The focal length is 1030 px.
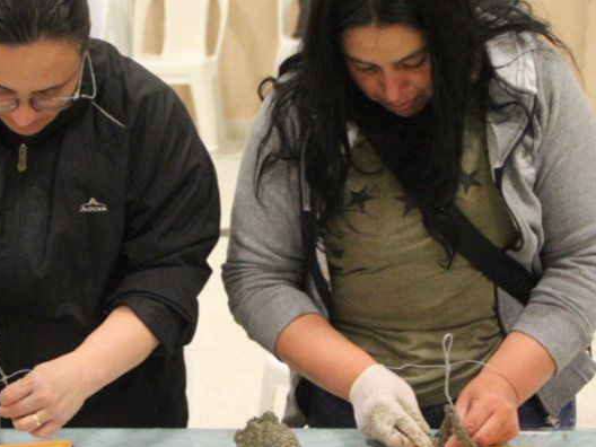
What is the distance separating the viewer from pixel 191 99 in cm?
588

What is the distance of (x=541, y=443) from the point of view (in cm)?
136

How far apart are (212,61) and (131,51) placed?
572 millimetres

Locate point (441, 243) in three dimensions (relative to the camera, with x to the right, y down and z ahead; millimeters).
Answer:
(211, 29, 1519)

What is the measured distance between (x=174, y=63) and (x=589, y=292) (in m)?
4.13

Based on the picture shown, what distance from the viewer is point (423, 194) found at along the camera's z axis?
4.90 ft

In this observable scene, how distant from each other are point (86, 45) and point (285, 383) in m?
1.06

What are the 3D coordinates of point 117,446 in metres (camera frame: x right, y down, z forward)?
(-0.24, 0.30, 1.37)

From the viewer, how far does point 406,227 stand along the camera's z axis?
1525mm

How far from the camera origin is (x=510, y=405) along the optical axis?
138 cm

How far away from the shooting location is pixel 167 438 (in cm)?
139

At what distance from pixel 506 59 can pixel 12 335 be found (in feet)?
2.67

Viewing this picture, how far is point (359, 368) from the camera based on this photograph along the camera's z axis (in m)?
1.44

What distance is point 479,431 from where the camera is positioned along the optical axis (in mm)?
1347

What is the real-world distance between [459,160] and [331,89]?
212 mm

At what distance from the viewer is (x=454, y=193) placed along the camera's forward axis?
1493 mm

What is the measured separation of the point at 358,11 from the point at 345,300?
46 centimetres

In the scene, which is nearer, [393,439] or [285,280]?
[393,439]

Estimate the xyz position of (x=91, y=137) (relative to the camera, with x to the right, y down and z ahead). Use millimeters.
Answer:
(-287, -120, 1420)

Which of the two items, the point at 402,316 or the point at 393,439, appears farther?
the point at 402,316
